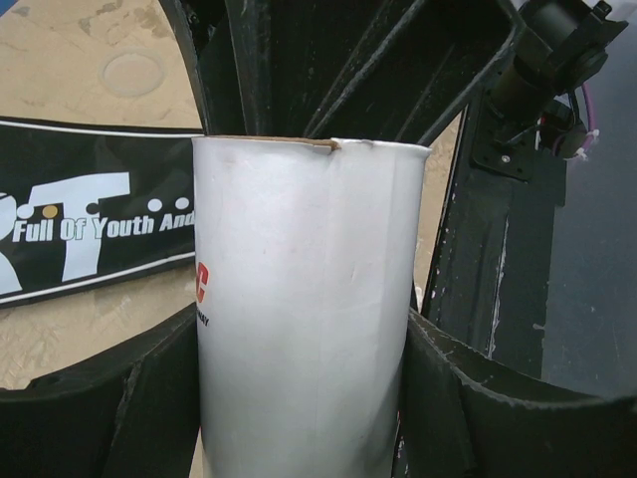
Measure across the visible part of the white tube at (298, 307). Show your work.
Real size ≈ 5.3 cm
Edge pixels: (198, 307), (407, 307)
Size in pixels = 407 - 198 = 209 px
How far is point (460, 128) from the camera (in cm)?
45.8
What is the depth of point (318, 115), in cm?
8.4
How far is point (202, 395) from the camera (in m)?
0.106
